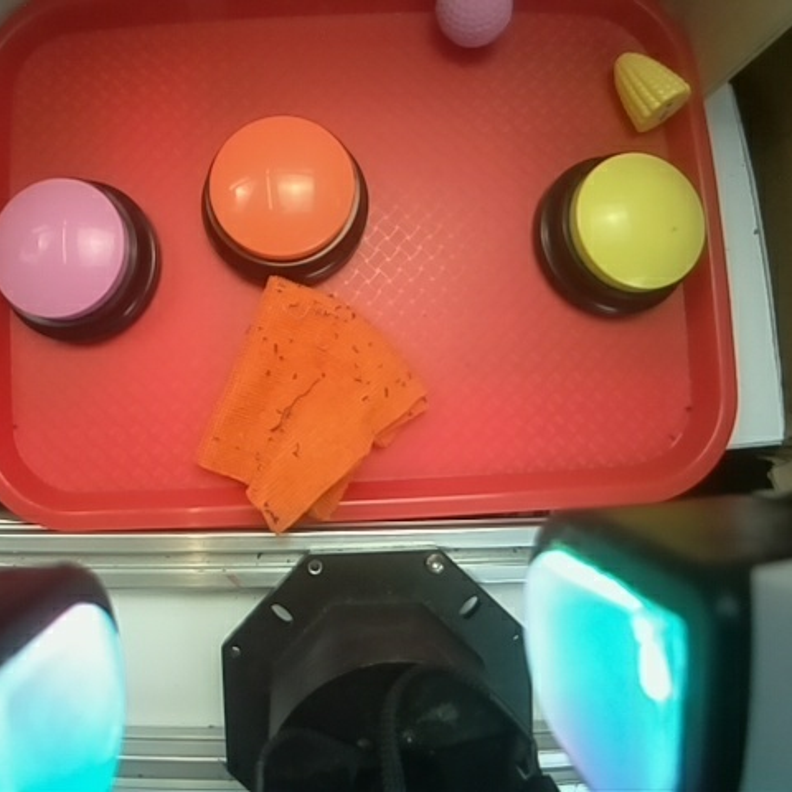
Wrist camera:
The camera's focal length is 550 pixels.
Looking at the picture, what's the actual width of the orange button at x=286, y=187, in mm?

75 millimetres

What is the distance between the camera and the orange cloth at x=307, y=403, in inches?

Maybe 10.5 inches.

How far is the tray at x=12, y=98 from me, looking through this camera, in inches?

It's about 11.5 inches away.

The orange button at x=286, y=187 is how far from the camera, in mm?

Its depth is about 262 millimetres.

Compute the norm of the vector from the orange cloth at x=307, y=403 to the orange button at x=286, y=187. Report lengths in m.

Estimated: 0.105 metres.

